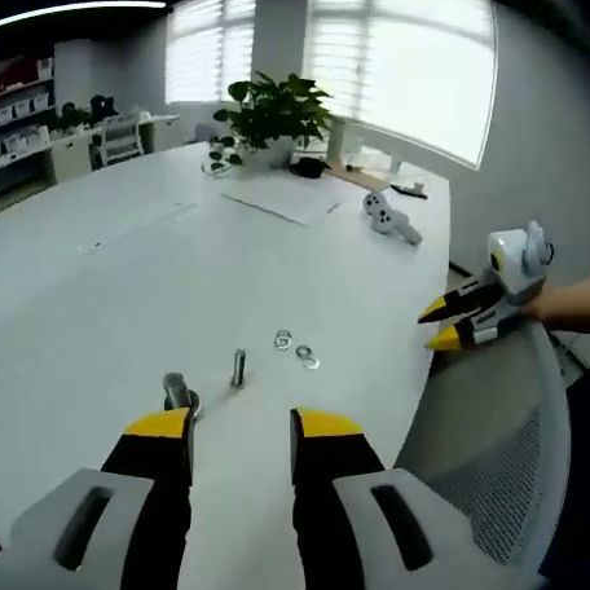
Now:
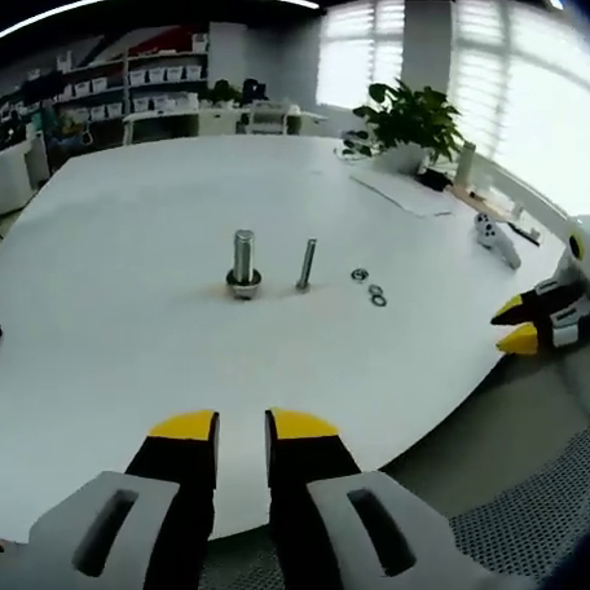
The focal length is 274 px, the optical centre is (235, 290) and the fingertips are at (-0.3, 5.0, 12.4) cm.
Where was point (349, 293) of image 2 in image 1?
[281, 367]
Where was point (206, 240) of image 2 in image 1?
[113, 349]
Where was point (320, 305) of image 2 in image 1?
[260, 399]
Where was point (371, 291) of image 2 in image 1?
[300, 355]
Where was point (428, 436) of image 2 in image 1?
[402, 452]
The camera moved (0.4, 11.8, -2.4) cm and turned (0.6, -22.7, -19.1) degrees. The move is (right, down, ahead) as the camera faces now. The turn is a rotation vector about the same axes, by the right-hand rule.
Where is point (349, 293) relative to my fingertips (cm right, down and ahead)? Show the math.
In image 1: (281, 367)
Lens distortion: small
Corrected for the turn = (281, 367) rotated by (-0.6, 22.7, 19.1) degrees = (371, 413)
Parallax in y = 413 - 293 = 120 px
Pixels from centre = 413 - 290 = 123 px
Depth = (focal length * move down - pixels from centre * move ahead) / parallax = (274 * 11.8 - 123 * (-2.4)) / 120 = (3233.2 - (-295.2)) / 120 = 3528.4 / 120 = 29.4 cm
Right of the camera ≈ 13.0 cm
Down from the camera ≈ 0.2 cm
From the fingertips = (right, down, depth) - fingertips = (13.0, 0.2, 29.4) - (-0.3, 5.0, 12.4) = (13.3, -4.8, 17.0) cm
Between the fingers? no
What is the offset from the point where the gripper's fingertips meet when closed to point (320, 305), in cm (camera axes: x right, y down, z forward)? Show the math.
In image 1: (260, 399)
Lens distortion: small
Corrected for the turn = (260, 399) rotated by (-0.6, 22.7, 19.1) degrees = (334, 434)
Parallax in y = 434 - 305 = 129 px
Pixels from centre = 434 - 290 = 144 px
Depth = (focal length * move down - pixels from centre * move ahead) / parallax = (274 * 11.8 - 144 * (-2.4)) / 129 = (3233.2 - (-345.6)) / 129 = 3578.8 / 129 = 27.7 cm
Right of the camera ≈ 8.9 cm
Down from the camera ≈ 1.6 cm
From the fingertips = (right, down, depth) - fingertips = (8.9, 1.6, 27.7) - (-0.3, 5.0, 12.4) = (9.2, -3.4, 15.3) cm
Between the fingers? no
